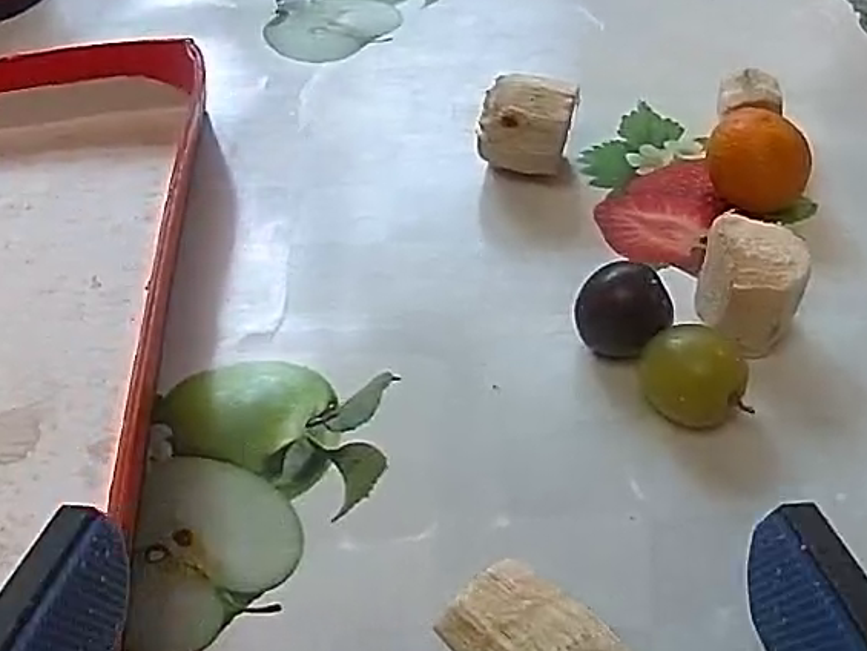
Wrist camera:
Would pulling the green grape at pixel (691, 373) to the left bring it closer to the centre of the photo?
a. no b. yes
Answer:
b.
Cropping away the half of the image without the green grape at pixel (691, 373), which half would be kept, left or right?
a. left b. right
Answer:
b.
